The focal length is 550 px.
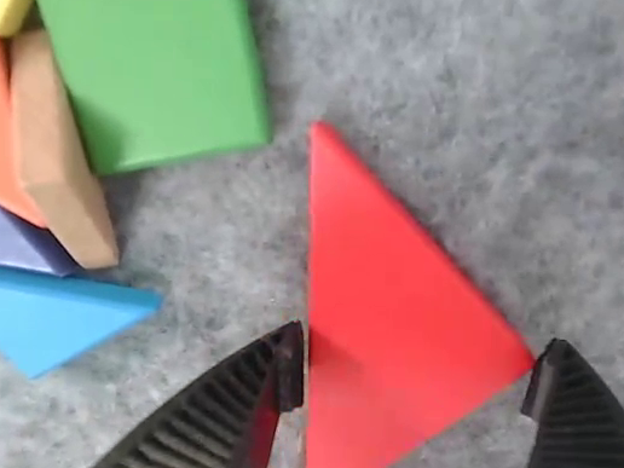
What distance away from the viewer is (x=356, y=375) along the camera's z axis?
120mm

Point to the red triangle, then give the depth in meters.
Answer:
(394, 327), 0.116 meters

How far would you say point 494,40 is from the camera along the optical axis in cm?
10.5

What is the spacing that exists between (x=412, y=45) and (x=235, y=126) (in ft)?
0.123

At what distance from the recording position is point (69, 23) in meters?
0.099

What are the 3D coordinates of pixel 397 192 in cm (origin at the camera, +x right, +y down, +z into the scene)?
(1.8, -0.9, 11.6)

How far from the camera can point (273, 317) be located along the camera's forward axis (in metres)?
0.126

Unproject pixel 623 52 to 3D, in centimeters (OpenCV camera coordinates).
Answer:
(5.9, -3.5, 10.5)

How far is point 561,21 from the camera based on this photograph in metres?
0.104

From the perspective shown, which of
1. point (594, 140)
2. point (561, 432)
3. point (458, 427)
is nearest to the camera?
point (561, 432)

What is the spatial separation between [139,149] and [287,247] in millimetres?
36

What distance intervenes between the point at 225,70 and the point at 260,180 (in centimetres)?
2.4

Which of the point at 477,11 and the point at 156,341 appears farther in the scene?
the point at 156,341

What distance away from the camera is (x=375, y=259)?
113mm

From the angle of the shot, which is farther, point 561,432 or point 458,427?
point 458,427

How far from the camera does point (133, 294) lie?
12.1 cm

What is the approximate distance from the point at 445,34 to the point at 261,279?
6.3cm

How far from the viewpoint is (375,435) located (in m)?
0.125
